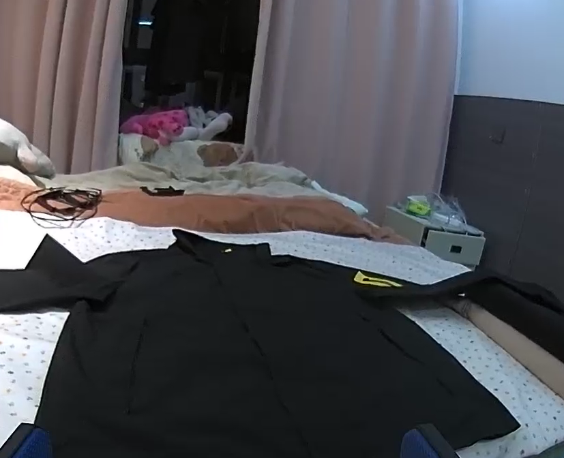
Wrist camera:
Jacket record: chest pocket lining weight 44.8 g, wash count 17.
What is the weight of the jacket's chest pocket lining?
The chest pocket lining weighs 44.8 g.
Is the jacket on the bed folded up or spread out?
It is spread out flat with its sleeves out to the sides.
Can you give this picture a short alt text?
A bedroom at night with clothing laid out on a bed in front of pink curtains.
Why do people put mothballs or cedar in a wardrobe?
To keep moths off the clothes.
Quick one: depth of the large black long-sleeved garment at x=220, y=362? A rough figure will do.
0.5 meters.
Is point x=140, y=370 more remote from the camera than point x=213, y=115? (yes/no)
No.
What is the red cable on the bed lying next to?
The cable is black, not red; it lies on the bedding near a white plush-looking thing.
